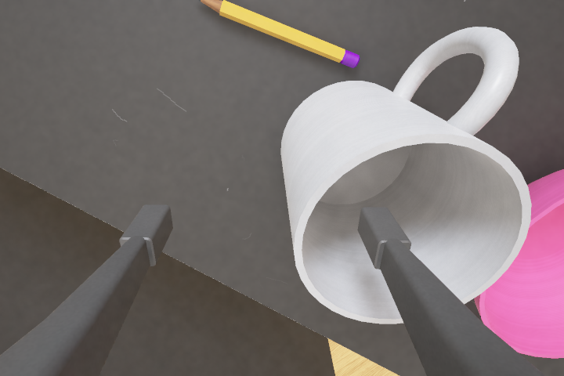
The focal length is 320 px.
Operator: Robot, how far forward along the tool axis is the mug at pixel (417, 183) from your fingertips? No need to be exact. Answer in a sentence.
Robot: The remaining forward travel before the fingers are even with the mug at pixel (417, 183) is 3 inches.
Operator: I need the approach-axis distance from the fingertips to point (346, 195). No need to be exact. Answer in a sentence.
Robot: The fingertips would draw even with point (346, 195) after a forward move of 4 inches.
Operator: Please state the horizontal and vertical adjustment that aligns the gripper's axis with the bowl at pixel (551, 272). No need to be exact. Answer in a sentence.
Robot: The lateral and vertical move bringing the gripper in line with the bowl at pixel (551, 272) is 9 inches right and 4 inches down.
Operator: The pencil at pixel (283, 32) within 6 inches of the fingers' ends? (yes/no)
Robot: yes
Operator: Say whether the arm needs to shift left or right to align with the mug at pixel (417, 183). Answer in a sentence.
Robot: To line up with the mug at pixel (417, 183), the gripper must shift right.
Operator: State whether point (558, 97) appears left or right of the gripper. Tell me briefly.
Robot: To reach point (558, 97), the hand has to go right.
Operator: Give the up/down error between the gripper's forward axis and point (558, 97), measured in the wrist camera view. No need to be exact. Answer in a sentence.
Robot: In end-effector coordinates, the vertical delta from the gripper's pointing axis to point (558, 97) is 1 inch up.
